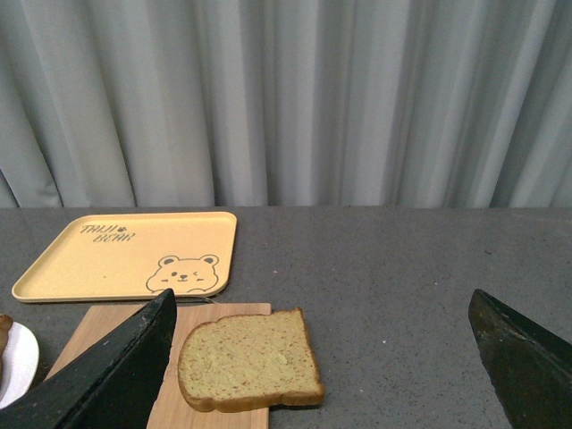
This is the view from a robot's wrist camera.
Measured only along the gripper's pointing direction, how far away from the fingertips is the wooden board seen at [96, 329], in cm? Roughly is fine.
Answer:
23cm
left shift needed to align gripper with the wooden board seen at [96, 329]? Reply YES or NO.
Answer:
YES
